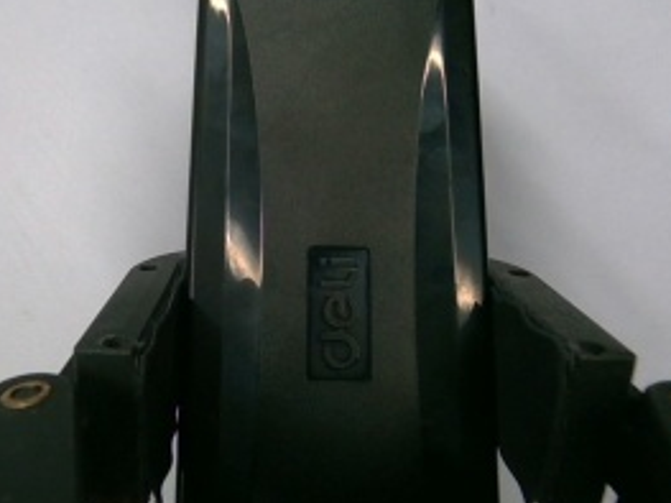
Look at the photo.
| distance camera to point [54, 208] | 5.5 in |
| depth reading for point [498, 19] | 6.6 in |
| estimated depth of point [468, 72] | 3.5 in |
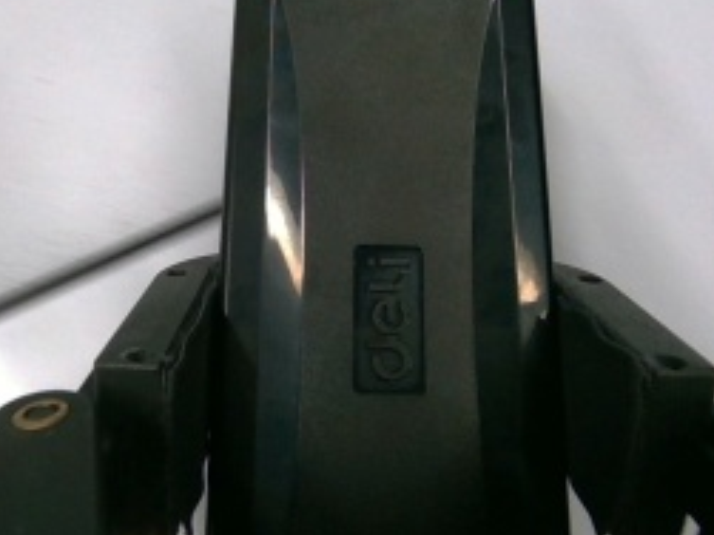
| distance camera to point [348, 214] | 3.2 in |
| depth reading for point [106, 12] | 5.2 in |
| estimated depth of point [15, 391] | 4.3 in |
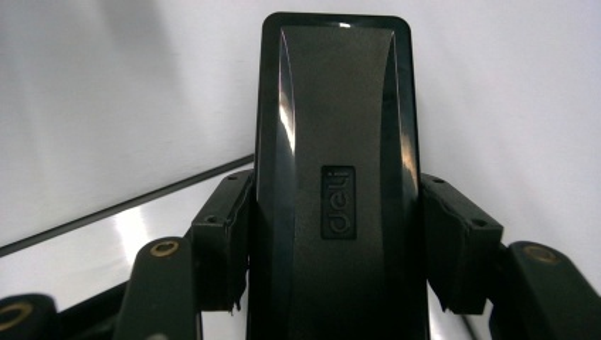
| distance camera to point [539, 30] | 6.1 in |
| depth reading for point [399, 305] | 3.0 in |
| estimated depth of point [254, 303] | 3.0 in |
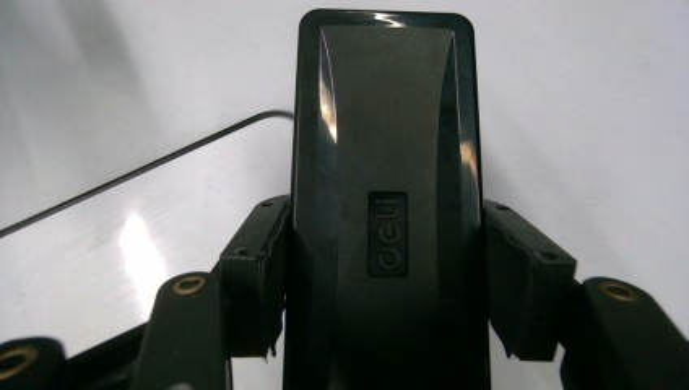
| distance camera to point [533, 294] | 2.4 in |
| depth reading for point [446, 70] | 3.4 in |
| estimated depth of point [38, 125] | 6.8 in |
